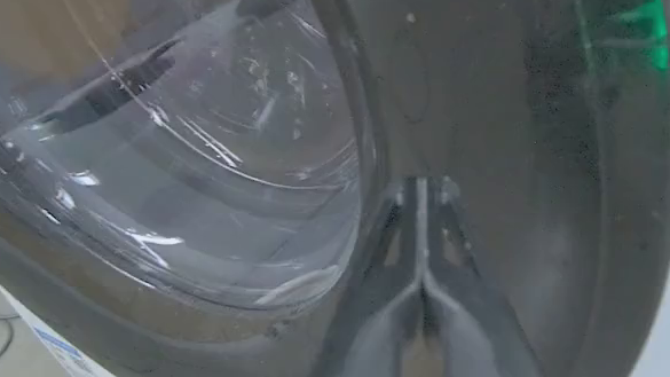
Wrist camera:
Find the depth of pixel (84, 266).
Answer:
~382 mm.
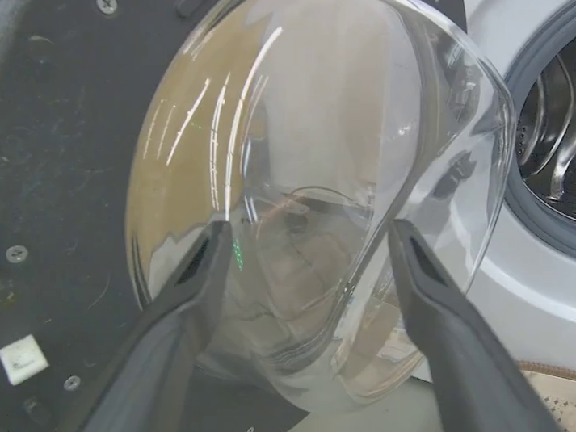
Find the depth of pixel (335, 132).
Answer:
~213 mm.
